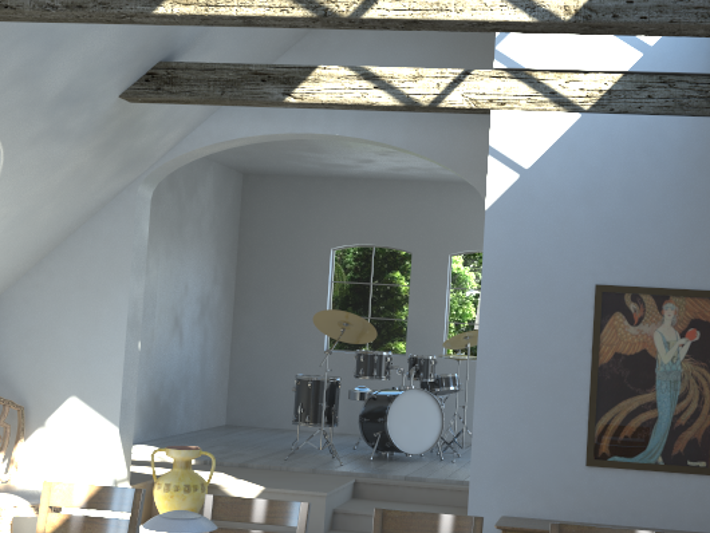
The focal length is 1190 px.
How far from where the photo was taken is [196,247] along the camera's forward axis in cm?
1284

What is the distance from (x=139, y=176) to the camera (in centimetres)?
886

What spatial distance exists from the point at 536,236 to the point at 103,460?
12.4 feet

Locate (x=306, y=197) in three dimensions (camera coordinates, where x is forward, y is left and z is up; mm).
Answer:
(13958, 561, 804)

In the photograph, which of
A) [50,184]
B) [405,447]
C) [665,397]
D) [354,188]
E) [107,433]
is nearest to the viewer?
[665,397]

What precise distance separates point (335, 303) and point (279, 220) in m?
1.17

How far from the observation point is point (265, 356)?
45.8ft

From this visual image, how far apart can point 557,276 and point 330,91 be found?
1.78m

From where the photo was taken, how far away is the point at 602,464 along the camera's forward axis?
6713 mm

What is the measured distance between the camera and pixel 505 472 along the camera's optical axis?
22.5ft

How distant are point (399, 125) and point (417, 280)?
5292 millimetres

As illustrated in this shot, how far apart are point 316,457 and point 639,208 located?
17.3 feet

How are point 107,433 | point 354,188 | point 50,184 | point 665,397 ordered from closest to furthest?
point 665,397
point 50,184
point 107,433
point 354,188

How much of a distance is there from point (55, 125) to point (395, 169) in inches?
230

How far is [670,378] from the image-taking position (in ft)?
21.8

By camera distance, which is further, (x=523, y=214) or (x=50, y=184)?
(x=50, y=184)

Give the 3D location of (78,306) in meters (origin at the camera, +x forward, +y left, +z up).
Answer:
(8.91, 2.01, -0.29)

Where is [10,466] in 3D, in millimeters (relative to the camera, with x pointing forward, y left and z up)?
(8785, 2456, -1434)

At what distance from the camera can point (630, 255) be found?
676 centimetres

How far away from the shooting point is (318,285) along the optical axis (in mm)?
13859

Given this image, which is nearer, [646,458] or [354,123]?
[646,458]

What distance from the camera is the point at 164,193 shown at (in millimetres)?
11942
